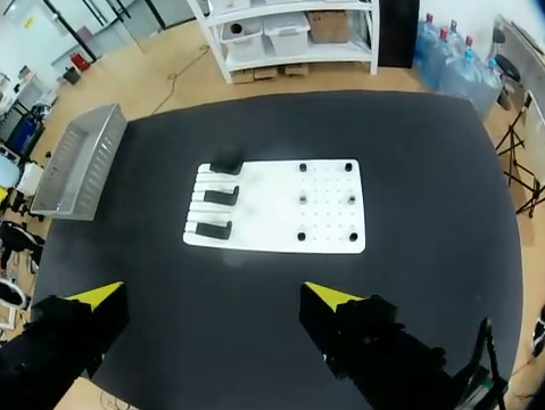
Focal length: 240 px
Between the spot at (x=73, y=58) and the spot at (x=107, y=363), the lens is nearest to the spot at (x=107, y=363).
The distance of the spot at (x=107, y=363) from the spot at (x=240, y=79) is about 6.2 feet.
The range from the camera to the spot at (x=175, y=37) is 7.7 feet.
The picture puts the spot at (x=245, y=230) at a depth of 1.3 feet.
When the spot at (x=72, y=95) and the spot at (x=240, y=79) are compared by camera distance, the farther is the spot at (x=72, y=95).
